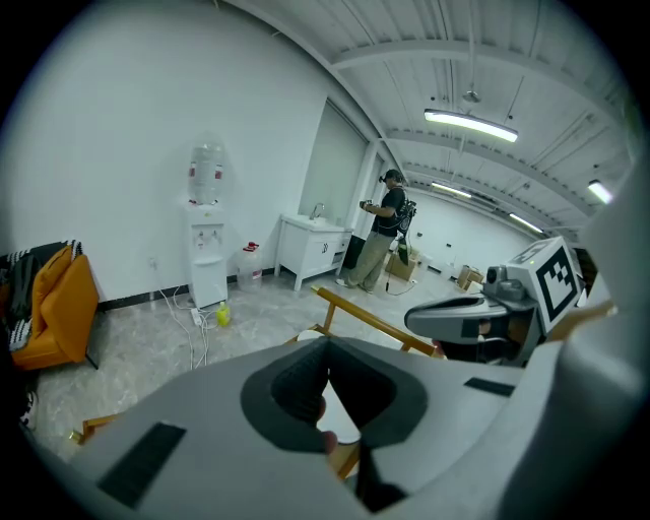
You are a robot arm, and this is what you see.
Q1. what is distance of point (x=245, y=250) to the camera
A1. 1.38m

Q2. nearer the camera? point (x=423, y=277) or point (x=327, y=177)
A2. Point (x=327, y=177)

Q3. From the camera, how far is point (x=328, y=186)?
A3. 2.29m

Q4. How far away does point (x=222, y=354) sit from the point where this was shot?
A4. 0.82m

Q5. What's the as-the-crow-flies distance from point (x=327, y=177) to point (x=245, y=250)?
A5. 1.65m

Q6. How far does point (x=262, y=171) lie from the point of view of this shot?
A6. 1.33m

Q7. Camera-to-point (x=328, y=229) range?
A7. 1.71m

